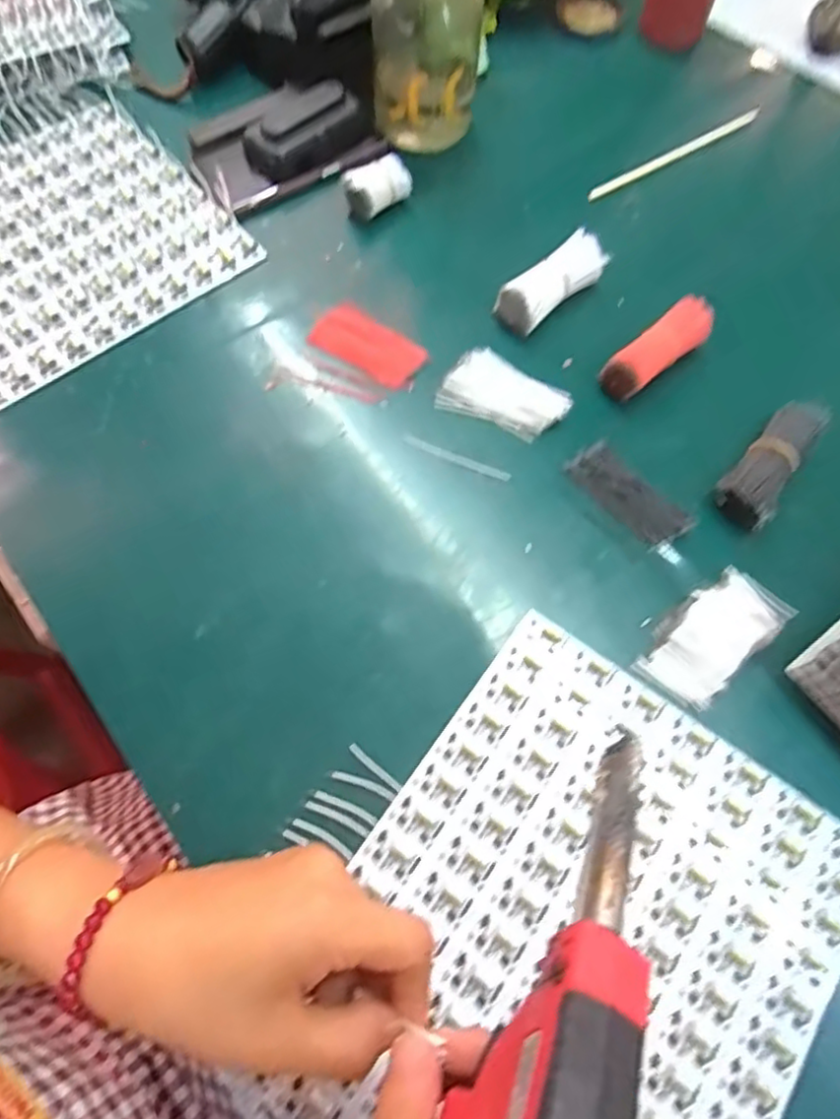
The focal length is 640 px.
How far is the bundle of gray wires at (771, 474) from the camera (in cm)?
44.9
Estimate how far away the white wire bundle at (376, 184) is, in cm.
53.9
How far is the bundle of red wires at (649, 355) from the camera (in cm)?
48.1
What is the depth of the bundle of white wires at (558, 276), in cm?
50.3
